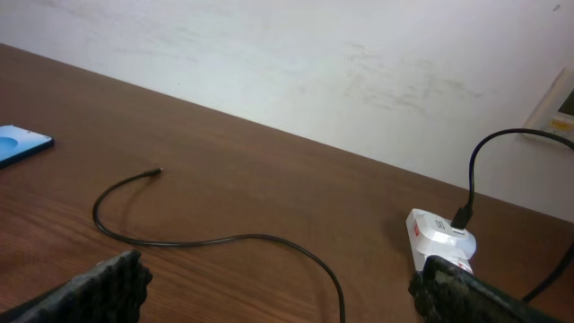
(1) The phone at (22, 143) — how far ahead of the fingertips along the approach axis?
A: 28 cm
B: 247 cm
C: 119 cm
D: 58 cm
Solution: A: 28 cm
(2) Quick one: is the phone at (22, 143) leftward of the tool tip?
A: Yes
B: No
Solution: A: Yes
